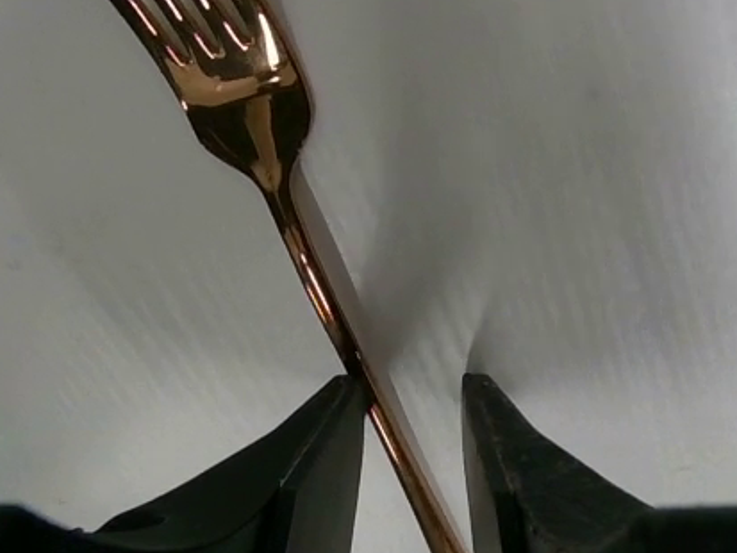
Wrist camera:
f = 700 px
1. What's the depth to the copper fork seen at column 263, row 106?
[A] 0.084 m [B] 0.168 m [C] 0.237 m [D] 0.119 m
[D]
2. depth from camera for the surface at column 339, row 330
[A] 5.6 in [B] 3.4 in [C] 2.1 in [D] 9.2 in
[A]
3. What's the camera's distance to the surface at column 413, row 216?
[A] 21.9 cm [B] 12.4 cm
[B]
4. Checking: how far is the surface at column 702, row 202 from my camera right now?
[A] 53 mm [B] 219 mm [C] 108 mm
[C]
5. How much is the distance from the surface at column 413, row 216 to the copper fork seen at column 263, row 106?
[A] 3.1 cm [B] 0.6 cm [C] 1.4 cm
[A]
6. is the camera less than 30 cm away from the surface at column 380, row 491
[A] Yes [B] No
[A]
